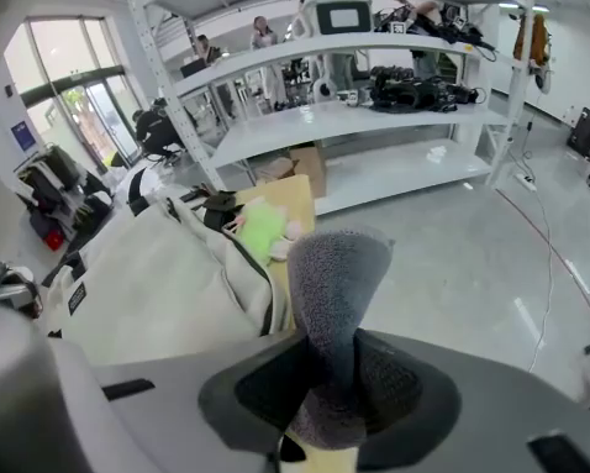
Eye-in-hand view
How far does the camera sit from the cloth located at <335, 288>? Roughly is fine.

95 millimeters.

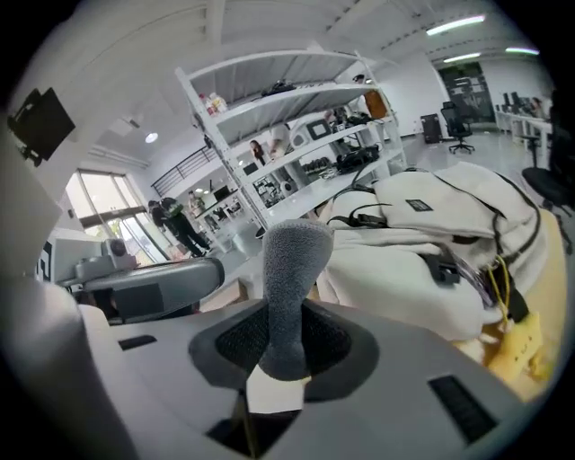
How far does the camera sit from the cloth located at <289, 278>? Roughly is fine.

95 millimeters.

